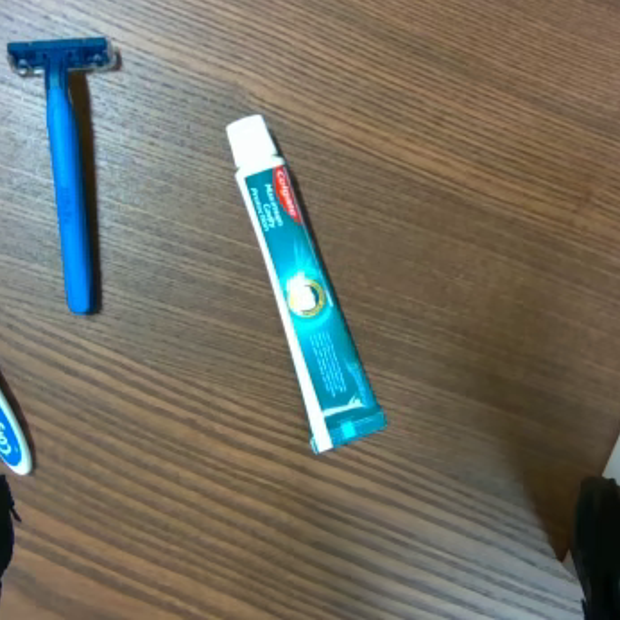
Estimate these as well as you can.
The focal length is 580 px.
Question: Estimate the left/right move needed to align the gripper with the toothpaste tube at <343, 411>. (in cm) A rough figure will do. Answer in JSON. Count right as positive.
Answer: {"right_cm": 2}

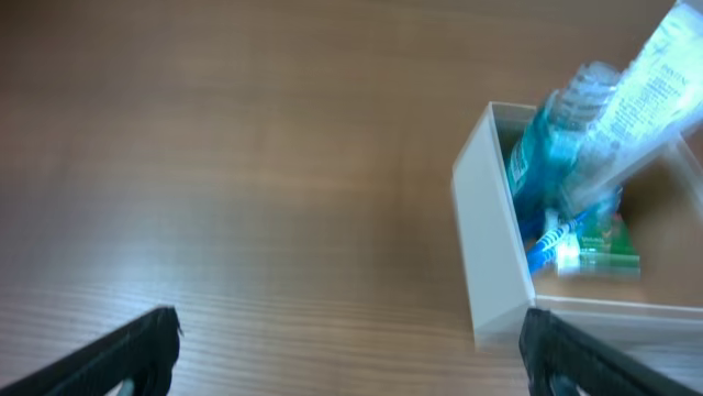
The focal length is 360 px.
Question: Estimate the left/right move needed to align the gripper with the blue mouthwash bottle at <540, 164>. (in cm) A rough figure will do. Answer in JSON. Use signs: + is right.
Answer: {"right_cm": 16}

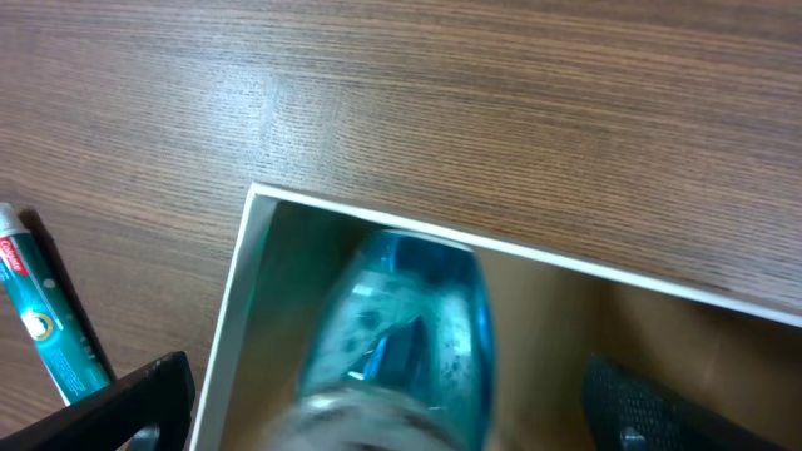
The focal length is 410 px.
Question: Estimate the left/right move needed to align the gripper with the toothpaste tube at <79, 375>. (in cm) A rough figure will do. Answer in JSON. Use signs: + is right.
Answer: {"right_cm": -18}

